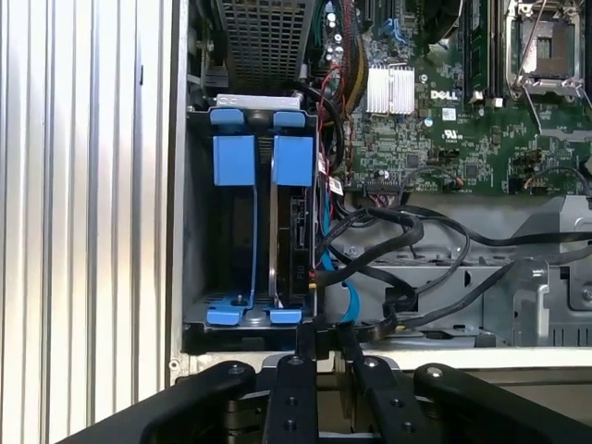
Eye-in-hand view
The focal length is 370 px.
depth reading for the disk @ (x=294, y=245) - 19.9 cm
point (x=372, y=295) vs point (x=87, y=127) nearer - point (x=372, y=295)
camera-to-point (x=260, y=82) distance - 29.6 cm
